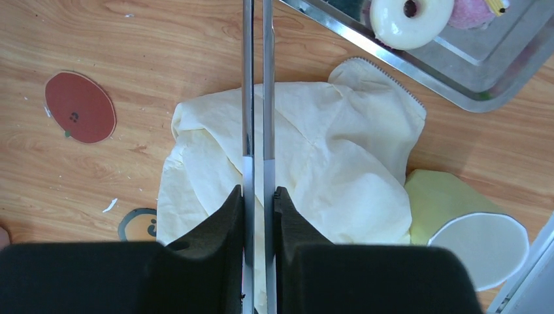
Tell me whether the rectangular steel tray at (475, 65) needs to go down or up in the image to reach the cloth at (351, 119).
down

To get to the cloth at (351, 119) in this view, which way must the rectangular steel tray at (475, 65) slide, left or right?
left

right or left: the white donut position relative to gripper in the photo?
right

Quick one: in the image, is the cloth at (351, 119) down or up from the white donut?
down

